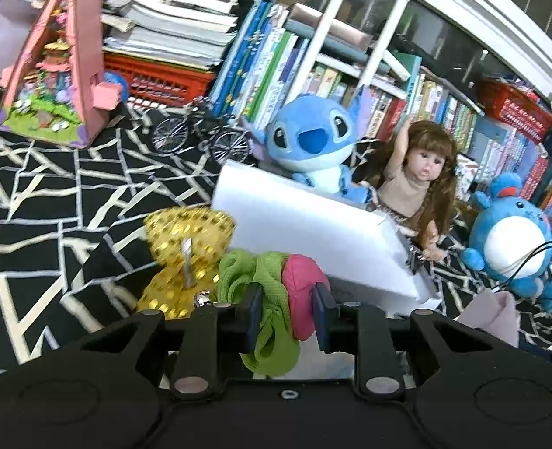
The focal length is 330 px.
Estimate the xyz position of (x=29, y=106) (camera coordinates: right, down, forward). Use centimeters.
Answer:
(-38.0, -17.5, 36.8)

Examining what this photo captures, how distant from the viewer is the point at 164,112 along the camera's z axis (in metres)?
0.509

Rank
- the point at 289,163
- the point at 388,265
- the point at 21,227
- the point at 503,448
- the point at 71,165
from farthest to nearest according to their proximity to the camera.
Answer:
1. the point at 289,163
2. the point at 388,265
3. the point at 71,165
4. the point at 21,227
5. the point at 503,448

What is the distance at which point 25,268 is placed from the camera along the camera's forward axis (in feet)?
0.727

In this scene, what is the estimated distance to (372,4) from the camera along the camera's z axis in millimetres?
710

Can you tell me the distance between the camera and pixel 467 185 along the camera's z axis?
2.206 ft

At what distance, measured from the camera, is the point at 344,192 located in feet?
1.798

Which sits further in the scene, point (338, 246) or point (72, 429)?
point (338, 246)

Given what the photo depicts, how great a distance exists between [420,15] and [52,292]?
1001mm

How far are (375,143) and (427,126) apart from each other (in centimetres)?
11.3

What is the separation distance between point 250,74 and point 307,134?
167 mm

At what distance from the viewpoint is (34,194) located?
29.6 centimetres

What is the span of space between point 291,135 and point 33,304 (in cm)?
41.5

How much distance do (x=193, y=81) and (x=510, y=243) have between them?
0.680 meters

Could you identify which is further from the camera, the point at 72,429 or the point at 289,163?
the point at 289,163

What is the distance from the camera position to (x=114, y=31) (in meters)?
0.440

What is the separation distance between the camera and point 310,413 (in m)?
0.053

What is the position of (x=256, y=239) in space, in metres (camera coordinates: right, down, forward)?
(-0.024, 0.018, 0.399)

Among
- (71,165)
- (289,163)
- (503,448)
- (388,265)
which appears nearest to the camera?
(503,448)

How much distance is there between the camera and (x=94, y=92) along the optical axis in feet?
1.353

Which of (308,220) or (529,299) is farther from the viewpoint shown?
(529,299)

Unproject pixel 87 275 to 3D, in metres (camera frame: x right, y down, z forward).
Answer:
(-0.166, 0.046, 0.250)

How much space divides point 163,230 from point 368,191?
0.383 meters
